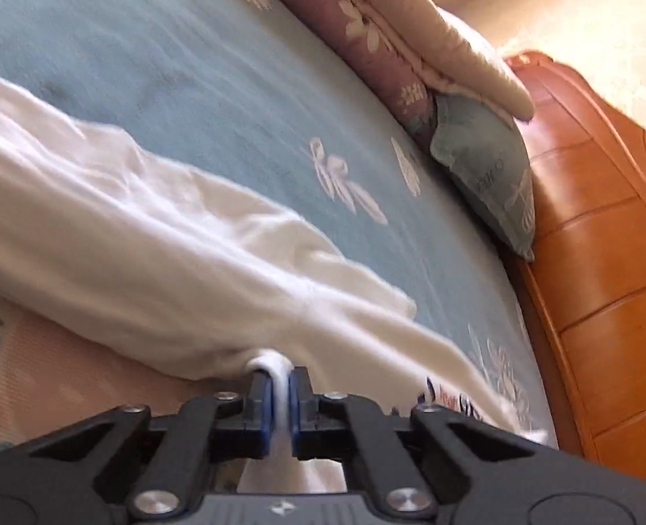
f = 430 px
[INFO] the point at x=468, y=459 / the point at x=568, y=138 distance (metres): 1.428
[INFO] camera-to-point at x=257, y=129 distance (metres): 0.324
[INFO] the point at x=468, y=459 depth (from camera) (metres): 0.071
